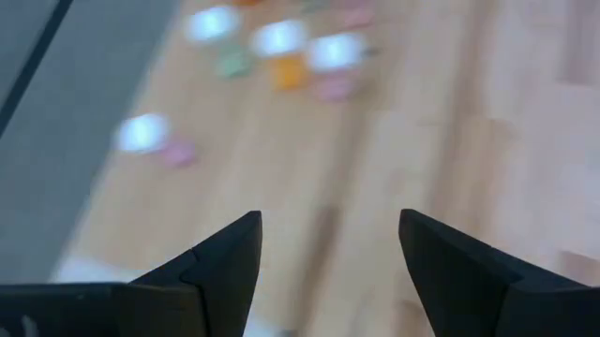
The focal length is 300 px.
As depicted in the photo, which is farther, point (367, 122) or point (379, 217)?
point (367, 122)

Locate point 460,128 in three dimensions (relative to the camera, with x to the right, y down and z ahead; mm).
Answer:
(211, -57, 405)

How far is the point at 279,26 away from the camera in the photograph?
22.1 cm

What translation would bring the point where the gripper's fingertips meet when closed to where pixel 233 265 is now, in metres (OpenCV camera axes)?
(-0.027, 0.004, -0.034)

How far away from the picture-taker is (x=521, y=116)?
0.40 meters

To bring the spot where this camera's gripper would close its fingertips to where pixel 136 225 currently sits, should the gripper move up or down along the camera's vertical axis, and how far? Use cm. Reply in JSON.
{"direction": "down", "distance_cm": 2.7}

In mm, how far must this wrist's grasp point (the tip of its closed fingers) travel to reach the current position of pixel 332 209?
287

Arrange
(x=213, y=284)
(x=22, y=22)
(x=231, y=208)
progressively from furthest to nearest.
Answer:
(x=22, y=22), (x=231, y=208), (x=213, y=284)

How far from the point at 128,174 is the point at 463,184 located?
38.0 cm

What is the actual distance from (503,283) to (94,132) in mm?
1687

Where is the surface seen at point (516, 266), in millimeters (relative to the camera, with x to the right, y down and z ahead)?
(46, 20, 65)

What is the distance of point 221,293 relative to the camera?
2.70 inches

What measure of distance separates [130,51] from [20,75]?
57.9 cm

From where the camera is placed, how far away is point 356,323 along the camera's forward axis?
36.1 centimetres

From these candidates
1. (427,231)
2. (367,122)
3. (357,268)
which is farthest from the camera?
(367,122)

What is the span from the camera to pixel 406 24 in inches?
17.56

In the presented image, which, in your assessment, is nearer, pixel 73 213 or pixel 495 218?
pixel 495 218

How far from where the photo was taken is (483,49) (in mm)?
428

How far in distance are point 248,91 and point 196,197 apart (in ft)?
0.35

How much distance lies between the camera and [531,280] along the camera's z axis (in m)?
0.06

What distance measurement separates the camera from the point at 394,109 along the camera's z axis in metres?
0.42

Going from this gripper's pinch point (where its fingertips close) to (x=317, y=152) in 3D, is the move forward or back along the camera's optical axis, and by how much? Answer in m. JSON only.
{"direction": "forward", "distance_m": 0.149}

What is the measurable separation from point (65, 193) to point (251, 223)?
64.02 inches

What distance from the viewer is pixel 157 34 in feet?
4.89

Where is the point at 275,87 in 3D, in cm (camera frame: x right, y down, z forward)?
(-2.5, -7.7, 27.7)

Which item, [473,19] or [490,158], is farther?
[473,19]

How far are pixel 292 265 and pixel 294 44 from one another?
0.27 m
